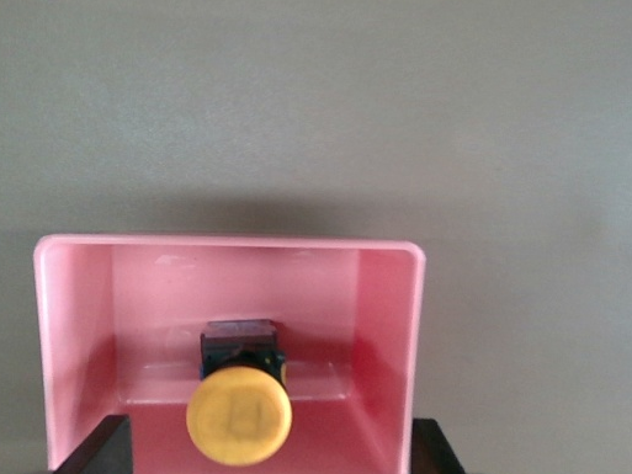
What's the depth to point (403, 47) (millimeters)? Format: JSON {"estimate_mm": 251}
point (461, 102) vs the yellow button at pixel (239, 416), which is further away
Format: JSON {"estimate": "point (461, 102)"}
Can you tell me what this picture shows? A pink open bin sits on a plain grey surface with a black device topped by a round yellow button inside it, and dark gripper fingers show at the bottom edge.
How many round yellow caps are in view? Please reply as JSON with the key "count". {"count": 1}
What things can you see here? I can see an open bin, a black part with a round yellow cap, two dark gripper fingers and a grey surface.
